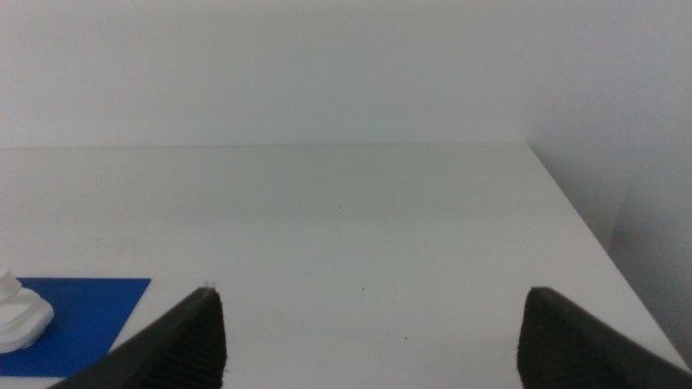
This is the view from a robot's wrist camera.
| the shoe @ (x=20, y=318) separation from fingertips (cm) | 31.1 |
